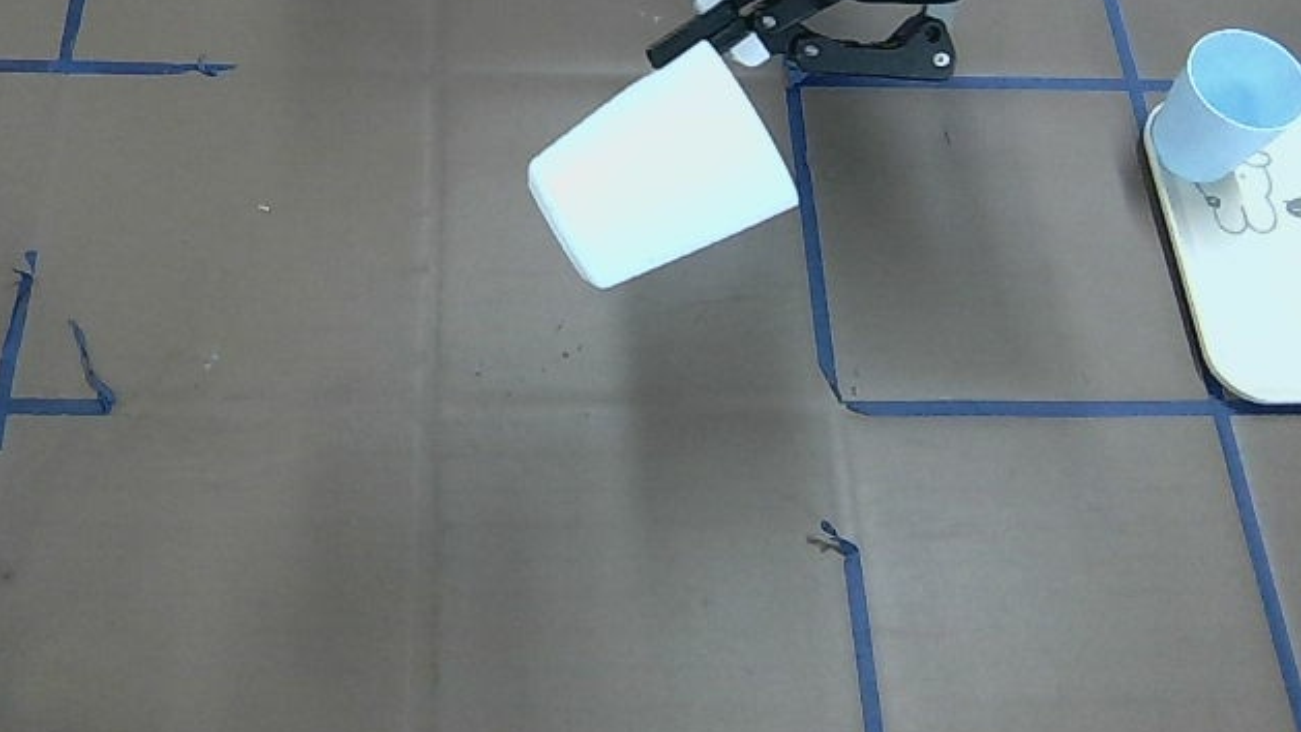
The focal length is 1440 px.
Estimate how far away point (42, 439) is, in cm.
83.3
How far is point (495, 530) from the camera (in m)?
0.82
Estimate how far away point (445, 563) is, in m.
0.81
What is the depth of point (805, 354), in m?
0.88
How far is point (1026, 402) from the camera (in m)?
0.88
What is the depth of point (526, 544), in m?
0.82
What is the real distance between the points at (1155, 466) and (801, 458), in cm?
21.4
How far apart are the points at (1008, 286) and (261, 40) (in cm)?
51.7
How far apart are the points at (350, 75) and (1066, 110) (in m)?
0.49
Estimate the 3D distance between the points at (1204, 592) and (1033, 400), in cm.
14.0
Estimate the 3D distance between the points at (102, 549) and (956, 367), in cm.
51.4
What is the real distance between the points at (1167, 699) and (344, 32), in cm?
64.8
